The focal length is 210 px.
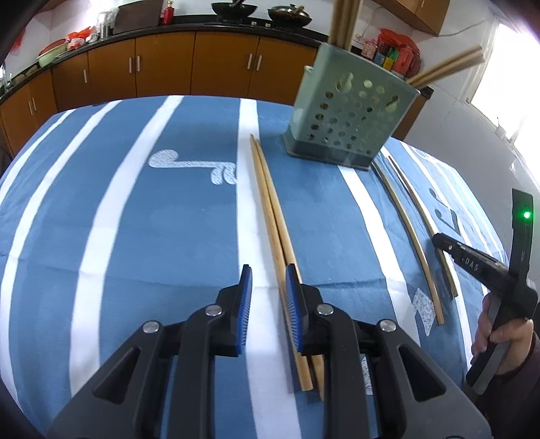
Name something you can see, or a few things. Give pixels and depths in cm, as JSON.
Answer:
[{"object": "green perforated utensil holder", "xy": [347, 114], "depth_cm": 20.1}]

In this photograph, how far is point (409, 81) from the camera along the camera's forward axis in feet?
0.517

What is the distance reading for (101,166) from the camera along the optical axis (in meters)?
0.172

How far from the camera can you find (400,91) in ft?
0.545

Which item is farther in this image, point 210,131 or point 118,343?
point 210,131

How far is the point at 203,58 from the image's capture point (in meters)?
0.911

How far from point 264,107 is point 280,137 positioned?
102 millimetres

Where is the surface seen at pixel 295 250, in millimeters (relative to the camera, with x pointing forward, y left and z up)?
(167, -21, -24)

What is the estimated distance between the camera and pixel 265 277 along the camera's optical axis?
5.79 inches

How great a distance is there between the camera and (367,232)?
0.650 feet

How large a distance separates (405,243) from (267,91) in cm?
133.3

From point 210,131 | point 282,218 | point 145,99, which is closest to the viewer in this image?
point 282,218

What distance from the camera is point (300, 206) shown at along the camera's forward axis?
7.82 inches

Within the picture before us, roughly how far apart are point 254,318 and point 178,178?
14.4cm

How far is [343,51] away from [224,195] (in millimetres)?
180

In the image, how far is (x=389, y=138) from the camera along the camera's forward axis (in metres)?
0.410

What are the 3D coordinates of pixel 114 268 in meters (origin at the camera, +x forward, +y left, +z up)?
(0.120, 0.115, -0.036)

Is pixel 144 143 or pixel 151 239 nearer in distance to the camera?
pixel 151 239
